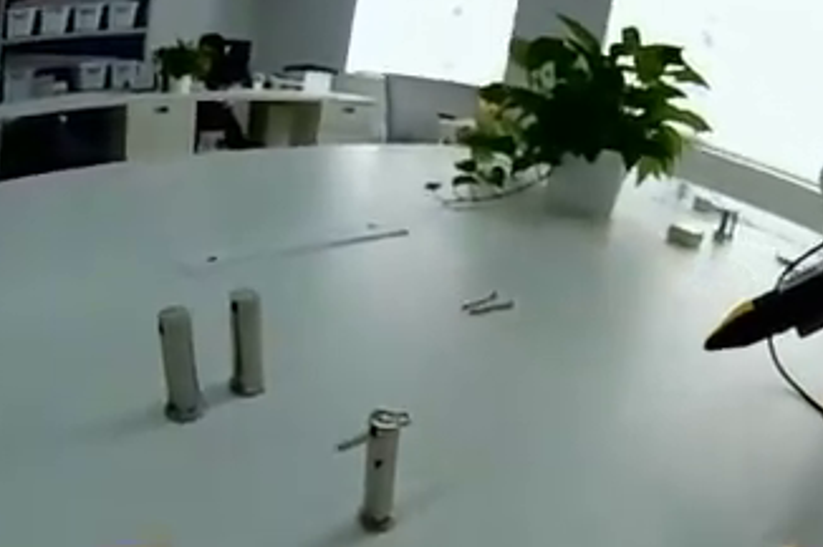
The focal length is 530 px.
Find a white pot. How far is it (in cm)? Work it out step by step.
Pixel: (584, 190)
Edges: (552, 174), (619, 189)
Size in pixels = √((619 − 552)² + (189 − 174)²) = 69 px
Real size ≈ 12.3 cm
Depth = focal length × real size / size in pixels = 530 × 12.3 / 69 = 94.5 cm
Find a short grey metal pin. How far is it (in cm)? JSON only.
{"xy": [185, 404], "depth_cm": 28.0}
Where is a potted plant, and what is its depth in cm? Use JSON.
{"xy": [597, 114], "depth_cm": 83.1}
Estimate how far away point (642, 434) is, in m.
0.347
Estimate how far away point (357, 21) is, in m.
3.856
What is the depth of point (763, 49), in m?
1.895
